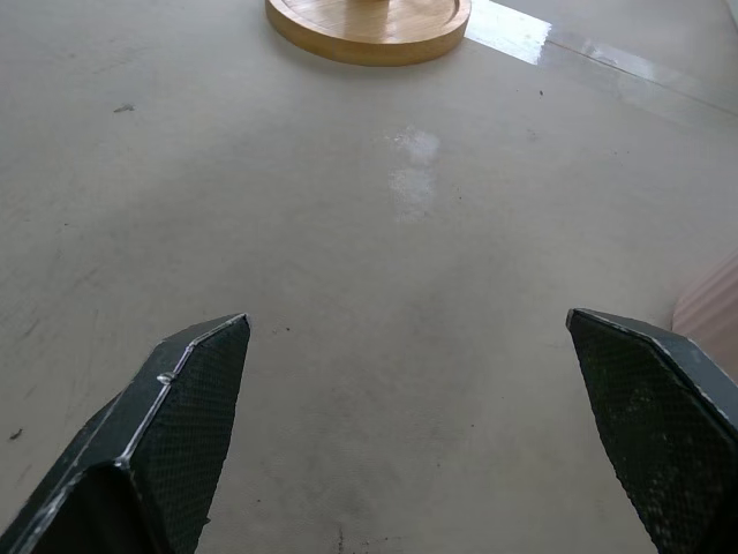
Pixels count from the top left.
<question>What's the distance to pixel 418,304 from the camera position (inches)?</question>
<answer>6.1</answer>
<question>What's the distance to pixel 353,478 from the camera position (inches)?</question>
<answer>4.7</answer>
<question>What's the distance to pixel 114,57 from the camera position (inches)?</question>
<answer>9.0</answer>
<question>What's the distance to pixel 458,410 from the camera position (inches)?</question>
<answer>5.3</answer>
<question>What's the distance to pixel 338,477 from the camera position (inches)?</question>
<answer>4.7</answer>
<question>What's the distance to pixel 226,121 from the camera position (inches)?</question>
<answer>8.1</answer>
